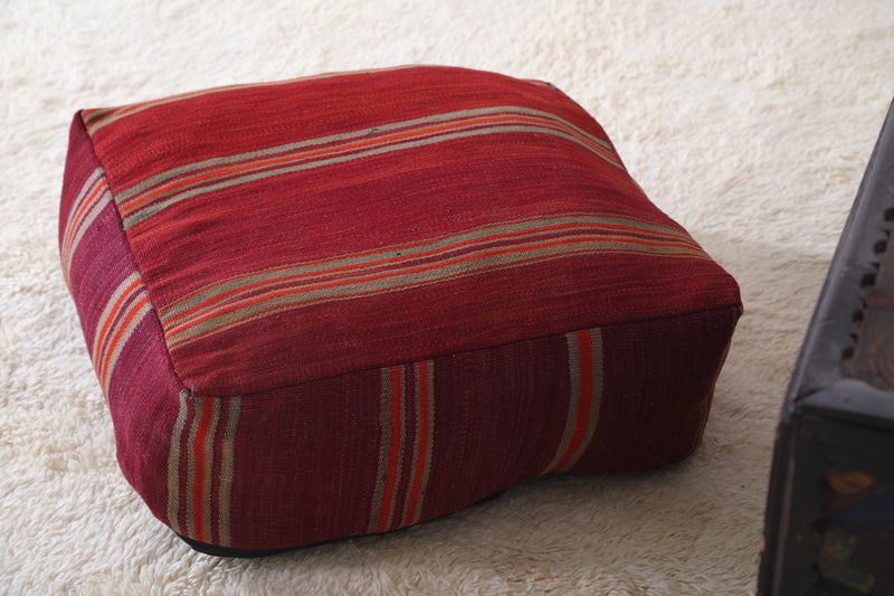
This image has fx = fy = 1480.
Along the camera's viewing axis, the kilim pouf at (378, 302) is 1.39m out.
The real-world length of the kilim pouf at (378, 302) comes to approximately 0.65m.
